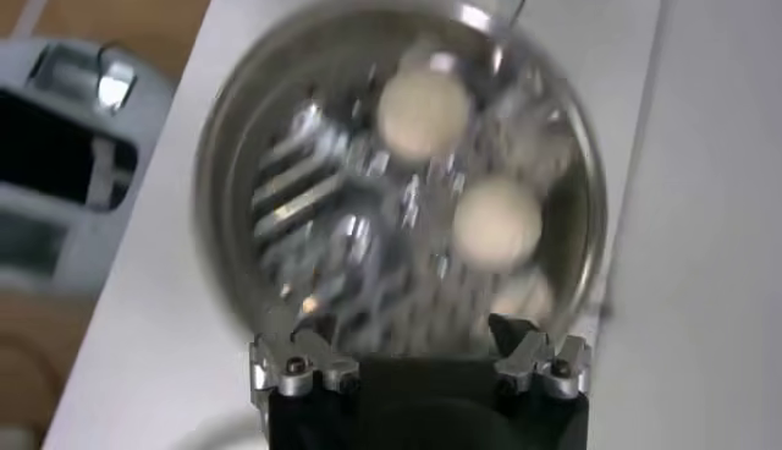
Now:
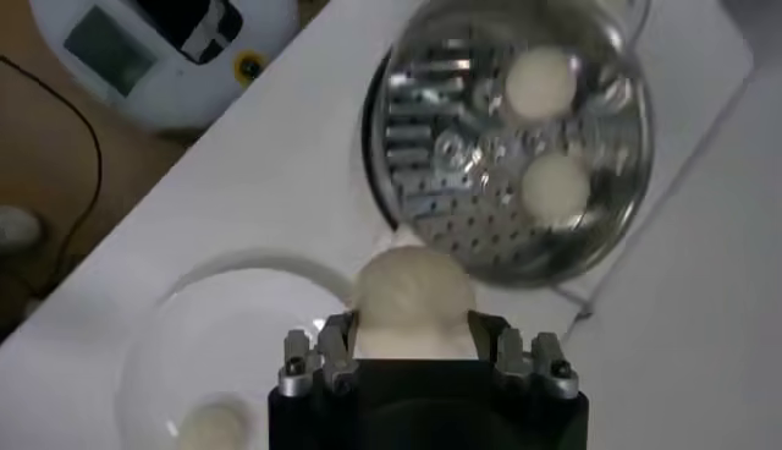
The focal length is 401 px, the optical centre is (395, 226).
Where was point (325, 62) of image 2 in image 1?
[192, 182]
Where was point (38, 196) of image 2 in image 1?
[21, 406]
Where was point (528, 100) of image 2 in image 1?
[414, 130]
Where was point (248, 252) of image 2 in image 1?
[198, 433]
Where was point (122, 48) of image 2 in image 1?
[29, 231]
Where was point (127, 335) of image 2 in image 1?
out of view
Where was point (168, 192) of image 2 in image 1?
[74, 413]
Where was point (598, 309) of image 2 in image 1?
[623, 300]
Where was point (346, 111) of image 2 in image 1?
hidden
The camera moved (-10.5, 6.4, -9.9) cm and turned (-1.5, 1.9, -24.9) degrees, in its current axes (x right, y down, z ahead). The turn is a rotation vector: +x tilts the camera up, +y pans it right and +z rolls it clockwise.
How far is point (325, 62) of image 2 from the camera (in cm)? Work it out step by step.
In image 1: (192, 182)
Lens distortion: small
Corrected for the turn = (192, 182) rotated by (1.5, -1.9, 24.9) degrees = (215, 85)
Shift in x = 215 - 325 = -110 px
Pixels from centre = 215 - 395 = -180 px
Depth = (focal length * move right - pixels from centre * move ahead) / shift = (401 * (-10.5) - (-180) * (-9.9)) / (-110) = (-4210.5 - 1782) / (-110) = -5992.5 / (-110) = 54.5 cm
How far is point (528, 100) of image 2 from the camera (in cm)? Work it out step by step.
In image 1: (414, 130)
Lens distortion: small
Corrected for the turn = (414, 130) rotated by (1.5, -1.9, 24.9) degrees = (442, 134)
Shift in x = 442 - 528 = -86 px
Pixels from centre = 442 - 395 = 47 px
Depth = (focal length * move right - pixels from centre * move ahead) / shift = (401 * (-10.5) - 47 * (-9.9)) / (-86) = (-4210.5 - (-465.3)) / (-86) = -3745.2 / (-86) = 43.5 cm
